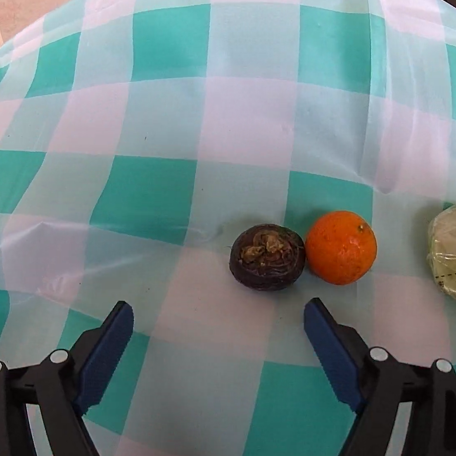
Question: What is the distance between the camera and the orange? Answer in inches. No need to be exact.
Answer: 4

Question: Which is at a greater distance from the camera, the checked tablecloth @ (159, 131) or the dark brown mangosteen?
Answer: checked tablecloth

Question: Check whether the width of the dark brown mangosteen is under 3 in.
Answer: Yes.

